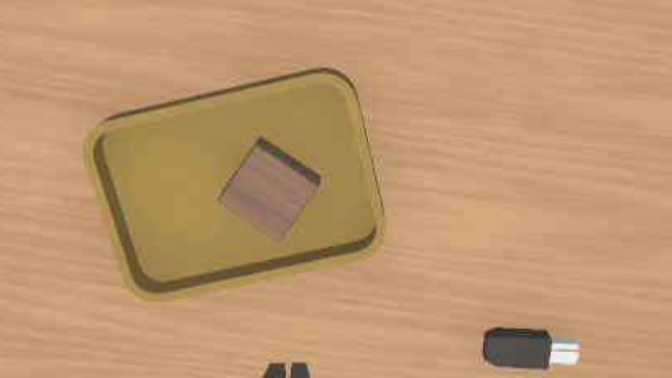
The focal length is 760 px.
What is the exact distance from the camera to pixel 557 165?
0.382 meters

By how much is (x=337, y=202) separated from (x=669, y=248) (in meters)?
0.175

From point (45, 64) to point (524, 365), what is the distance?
28.9cm

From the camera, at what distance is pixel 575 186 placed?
38.5cm

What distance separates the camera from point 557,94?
0.371 meters

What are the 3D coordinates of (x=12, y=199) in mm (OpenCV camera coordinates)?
(-167, 5, 394)

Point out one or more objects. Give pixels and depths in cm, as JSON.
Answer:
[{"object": "tray", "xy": [196, 158], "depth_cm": 38.2}, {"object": "block", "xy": [270, 189], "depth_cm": 36.7}, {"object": "plug", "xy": [528, 349], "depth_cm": 39.9}]

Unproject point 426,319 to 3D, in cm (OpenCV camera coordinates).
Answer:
(4.8, 7.0, 40.9)

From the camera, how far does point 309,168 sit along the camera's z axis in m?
0.382

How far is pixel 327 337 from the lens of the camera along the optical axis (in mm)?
414

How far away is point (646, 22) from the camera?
36.0 cm

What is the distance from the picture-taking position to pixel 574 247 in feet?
1.297

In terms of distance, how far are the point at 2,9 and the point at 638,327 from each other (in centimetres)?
36.4

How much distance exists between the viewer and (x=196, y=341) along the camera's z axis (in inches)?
16.37
